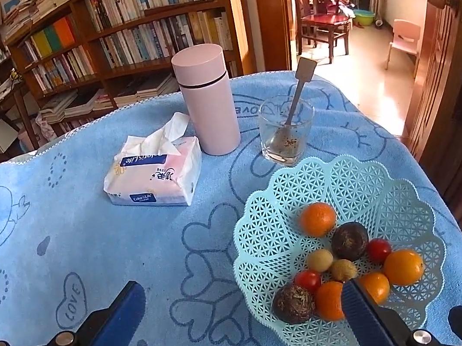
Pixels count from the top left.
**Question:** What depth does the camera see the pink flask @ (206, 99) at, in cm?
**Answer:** 31.3 centimeters

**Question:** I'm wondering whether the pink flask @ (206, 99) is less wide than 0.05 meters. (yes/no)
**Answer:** No

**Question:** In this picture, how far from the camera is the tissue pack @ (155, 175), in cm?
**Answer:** 32.2 centimeters

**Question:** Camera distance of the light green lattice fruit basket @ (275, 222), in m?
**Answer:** 0.296 meters

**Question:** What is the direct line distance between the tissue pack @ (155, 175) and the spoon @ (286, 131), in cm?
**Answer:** 17.3 centimeters

